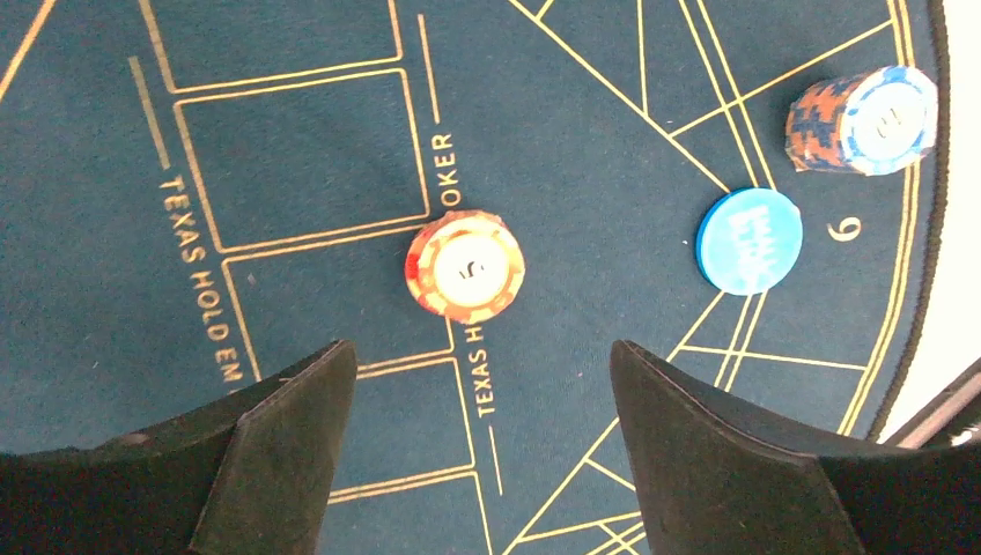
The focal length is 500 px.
### In a left-to-right scan of the image, is the blue disc at pixel [751, 231] met after or before the midpoint?
after

### Suppose the picture is spun 180°: on which side of the blue disc at pixel [751, 231] does the yellow-orange disc at pixel [464, 260] land, left or right?
right

